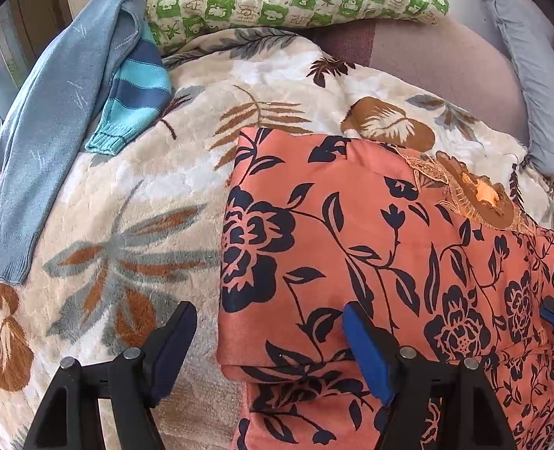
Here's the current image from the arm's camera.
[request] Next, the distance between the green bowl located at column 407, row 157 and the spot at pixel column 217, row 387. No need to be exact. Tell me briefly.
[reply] I can't spot any green bowl.
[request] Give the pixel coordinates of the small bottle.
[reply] There isn't a small bottle in this view.
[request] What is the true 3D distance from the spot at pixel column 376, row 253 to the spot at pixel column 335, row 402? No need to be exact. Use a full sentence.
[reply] The 3D distance between the spot at pixel column 376, row 253 and the spot at pixel column 335, row 402 comes to 4 inches.
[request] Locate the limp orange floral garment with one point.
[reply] column 347, row 246
